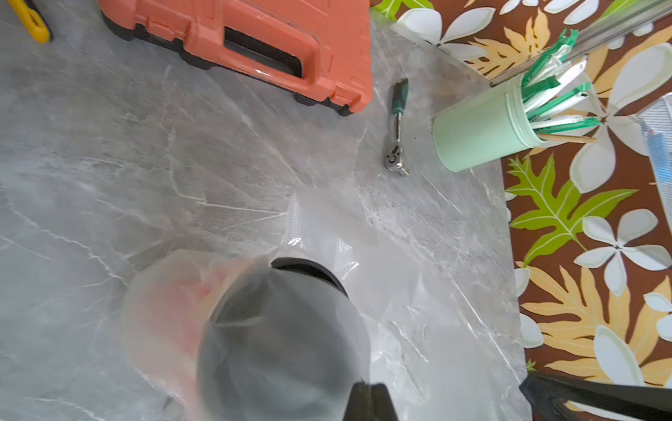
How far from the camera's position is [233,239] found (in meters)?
0.33

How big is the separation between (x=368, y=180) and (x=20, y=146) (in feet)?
1.10

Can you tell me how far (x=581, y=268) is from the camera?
0.59 m

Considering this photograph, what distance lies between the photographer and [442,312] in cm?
49.6

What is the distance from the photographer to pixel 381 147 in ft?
1.57

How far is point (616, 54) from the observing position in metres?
0.58

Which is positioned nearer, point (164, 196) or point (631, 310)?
point (164, 196)

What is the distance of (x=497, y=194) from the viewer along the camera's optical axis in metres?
0.66

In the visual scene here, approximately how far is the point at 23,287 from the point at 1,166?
8.1 centimetres

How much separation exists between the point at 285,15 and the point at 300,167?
14.9 cm

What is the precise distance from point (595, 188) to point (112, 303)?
0.76 meters

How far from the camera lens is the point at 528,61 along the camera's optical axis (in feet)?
2.27

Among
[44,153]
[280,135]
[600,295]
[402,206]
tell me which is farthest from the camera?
[600,295]

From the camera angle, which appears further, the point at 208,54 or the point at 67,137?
the point at 208,54

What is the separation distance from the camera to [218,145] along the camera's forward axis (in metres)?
0.34

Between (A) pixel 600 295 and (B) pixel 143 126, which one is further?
(A) pixel 600 295

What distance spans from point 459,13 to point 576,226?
17.73 inches

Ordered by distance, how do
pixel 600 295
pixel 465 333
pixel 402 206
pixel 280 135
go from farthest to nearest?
pixel 600 295
pixel 465 333
pixel 402 206
pixel 280 135

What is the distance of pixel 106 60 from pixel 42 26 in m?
0.04

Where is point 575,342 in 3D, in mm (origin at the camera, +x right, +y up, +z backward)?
(482, -248, -592)

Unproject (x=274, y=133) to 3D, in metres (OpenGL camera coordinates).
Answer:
(-0.068, 0.081, -0.381)

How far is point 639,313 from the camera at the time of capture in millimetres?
513

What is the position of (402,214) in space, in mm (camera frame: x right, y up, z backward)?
(103, -7, -480)
